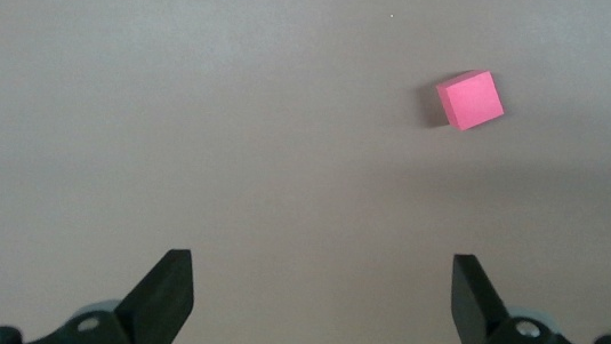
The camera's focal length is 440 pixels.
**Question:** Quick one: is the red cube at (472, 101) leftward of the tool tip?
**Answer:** No

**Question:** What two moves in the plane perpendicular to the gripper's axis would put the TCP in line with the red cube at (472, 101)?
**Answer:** Go 0.162 m right and 0.040 m up.

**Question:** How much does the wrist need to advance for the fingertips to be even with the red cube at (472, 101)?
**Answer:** Close to 0.398 m.

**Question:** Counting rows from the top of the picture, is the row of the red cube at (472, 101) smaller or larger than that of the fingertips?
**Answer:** The row number is smaller for the red cube at (472, 101).

